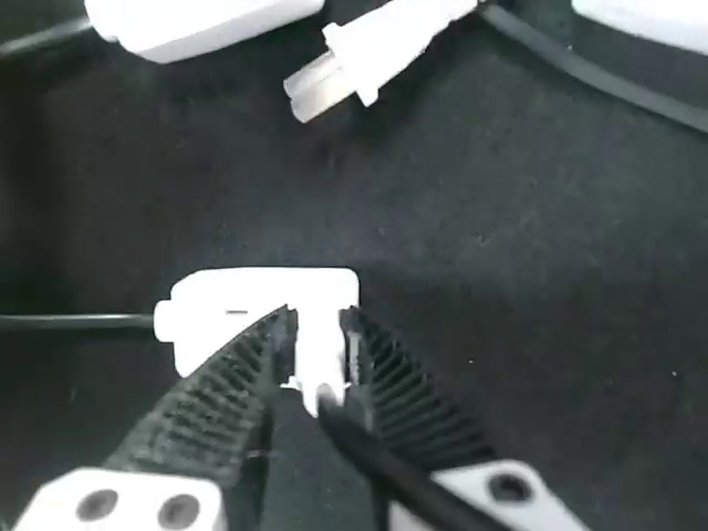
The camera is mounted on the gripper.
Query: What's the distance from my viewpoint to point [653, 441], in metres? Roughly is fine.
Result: The estimated depth of point [653, 441] from the camera is 0.15 m.
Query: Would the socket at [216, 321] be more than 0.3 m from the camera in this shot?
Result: no
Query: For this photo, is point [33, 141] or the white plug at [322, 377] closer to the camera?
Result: Of the two, point [33, 141] and the white plug at [322, 377], the one nearest the camera is the white plug at [322, 377].
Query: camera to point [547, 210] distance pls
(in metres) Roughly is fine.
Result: Point [547, 210] has a depth from the camera of 0.14 m.
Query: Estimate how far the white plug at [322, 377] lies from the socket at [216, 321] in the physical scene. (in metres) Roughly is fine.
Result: Between the socket at [216, 321] and the white plug at [322, 377], the distance is 0.04 m.
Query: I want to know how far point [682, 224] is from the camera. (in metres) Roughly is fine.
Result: The distance between the lens and point [682, 224] is 0.14 m.
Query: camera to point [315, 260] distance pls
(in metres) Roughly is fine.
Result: Point [315, 260] appears at a camera distance of 0.15 m.
